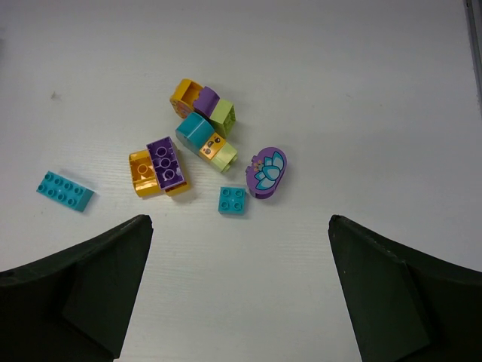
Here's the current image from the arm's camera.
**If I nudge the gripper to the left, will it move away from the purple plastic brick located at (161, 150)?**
Nope

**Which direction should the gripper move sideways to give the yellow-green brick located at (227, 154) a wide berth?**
Right

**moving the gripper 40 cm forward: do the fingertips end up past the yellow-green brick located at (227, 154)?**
Yep

